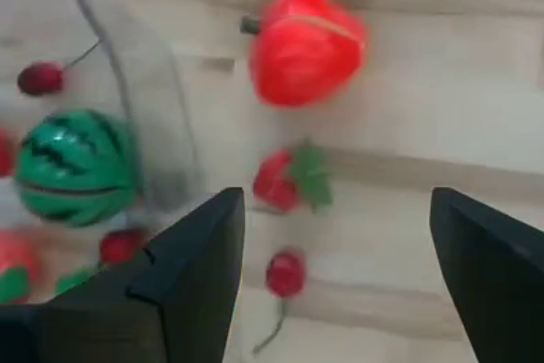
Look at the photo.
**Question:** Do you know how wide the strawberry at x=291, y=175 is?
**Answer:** A gripper closing on the strawberry at x=291, y=175 needs an opening of about 4.1 cm.

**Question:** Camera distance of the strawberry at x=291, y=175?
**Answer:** Seen from the camera, the strawberry at x=291, y=175 lies at a depth of 23.8 cm.

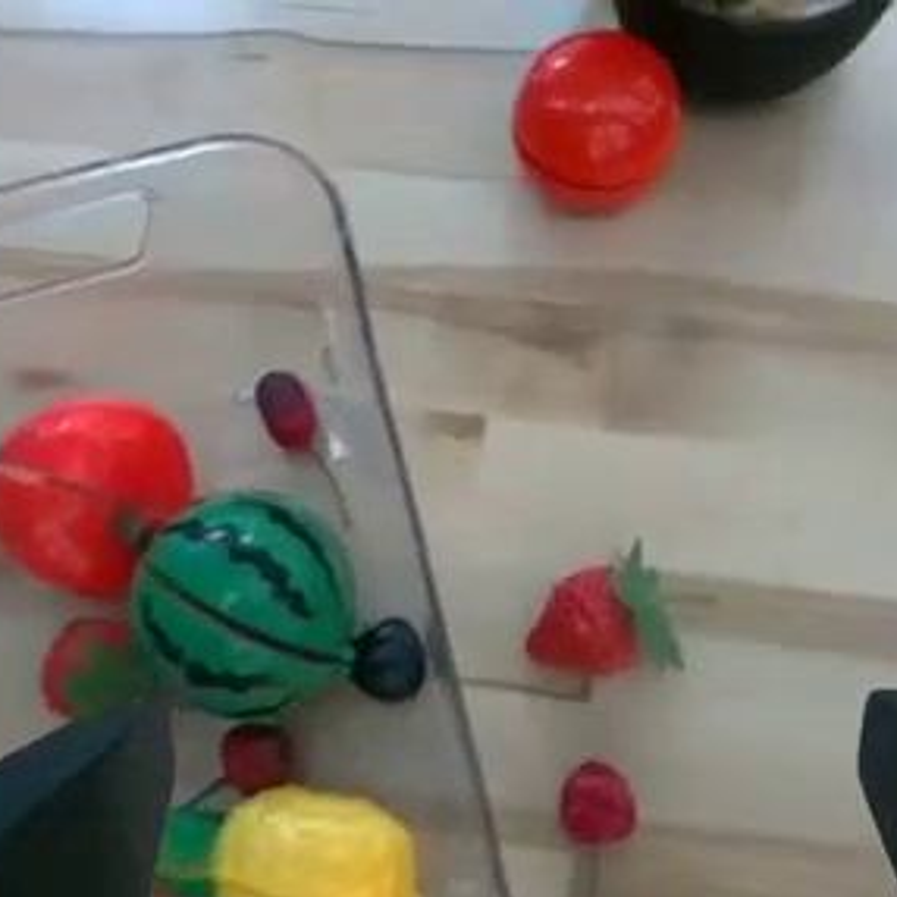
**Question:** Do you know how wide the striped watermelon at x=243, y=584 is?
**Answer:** A gripper closing on the striped watermelon at x=243, y=584 needs an opening of about 5.8 cm.

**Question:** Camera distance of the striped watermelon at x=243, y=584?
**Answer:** Seen from the camera, the striped watermelon at x=243, y=584 lies at a depth of 26.4 cm.

